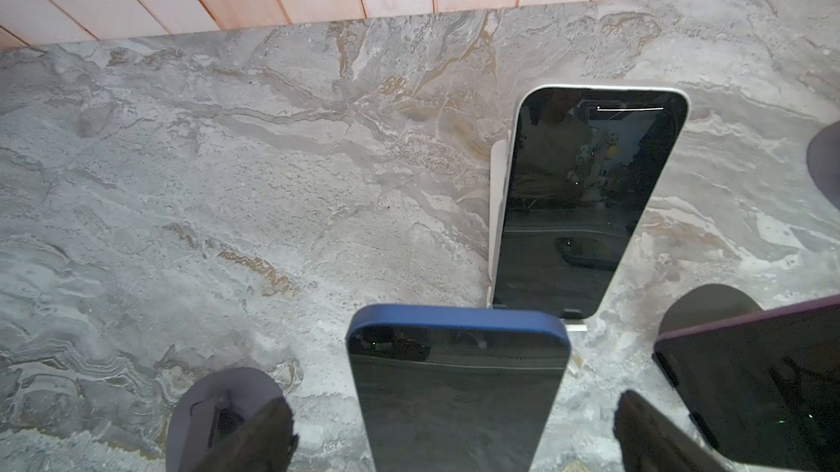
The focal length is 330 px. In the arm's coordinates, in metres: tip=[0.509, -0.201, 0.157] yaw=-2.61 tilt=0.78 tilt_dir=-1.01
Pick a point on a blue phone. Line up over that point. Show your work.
Blue phone: at (458, 434)
Spot straight below the gripper: (451, 403)
Error right in the image ~ 0.002 m
Error up in the image ~ -0.015 m
Image right, in the arm's axes = (cos(yaw), sin(yaw)) = (cos(-2.61), sin(-2.61)) = (-0.862, -0.507)
Image up, in the arm's axes = (-sin(yaw), cos(yaw)) = (0.507, -0.862)
Move = error right * image right + error up * image up = 0.002 * (-0.862, -0.507) + (-0.015) * (0.507, -0.862) = (-0.009, 0.012) m
Target = tip + move = (0.509, -0.201) + (-0.009, 0.012) = (0.500, -0.189) m
Length of the move = sqrt((-0.009)**2 + 0.012**2) = 0.015 m
Lined up before moving (within 0.02 m)? 0.015 < 0.02, so yes
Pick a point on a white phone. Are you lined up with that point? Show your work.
White phone: at (587, 196)
Spot straight below the gripper: (451, 403)
Error right in the image ~ 0.066 m
Error up in the image ~ 0.081 m
Image right, in the arm's axes = (cos(yaw), sin(yaw)) = (cos(-2.61), sin(-2.61)) = (-0.862, -0.507)
Image up, in the arm's axes = (-sin(yaw), cos(yaw)) = (0.507, -0.862)
Move = error right * image right + error up * image up = 0.066 * (-0.862, -0.507) + 0.081 * (0.507, -0.862) = (-0.016, -0.103) m
Target = tip + move = (0.509, -0.201) + (-0.016, -0.103) = (0.493, -0.304) m
Length of the move = sqrt((-0.016)**2 + (-0.103)**2) = 0.104 m
Lined up (within 0.02 m)? 0.104 >= 0.02, so no
